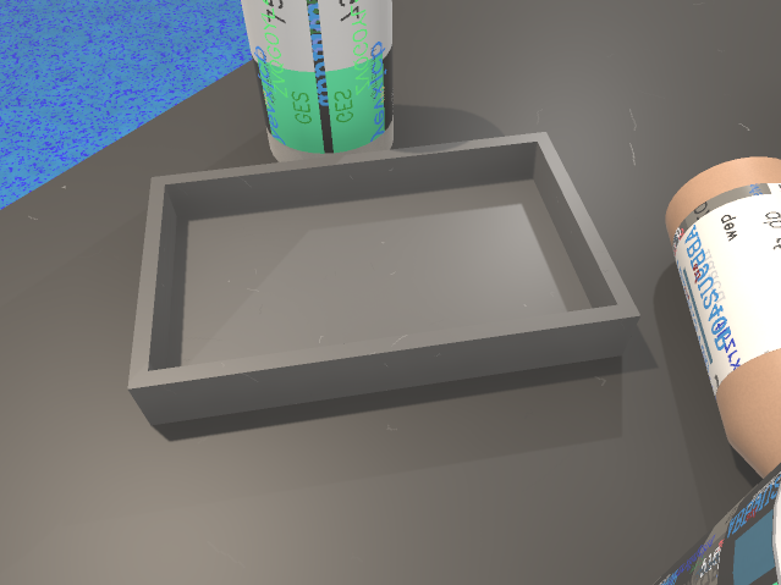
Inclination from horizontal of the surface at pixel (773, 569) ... 88 deg
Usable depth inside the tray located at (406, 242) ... 2 cm
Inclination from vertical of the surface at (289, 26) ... 0 deg
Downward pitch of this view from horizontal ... 51 deg
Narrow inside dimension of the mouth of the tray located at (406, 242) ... 10 cm
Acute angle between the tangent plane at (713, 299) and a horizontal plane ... 72 deg
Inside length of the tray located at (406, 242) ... 17 cm
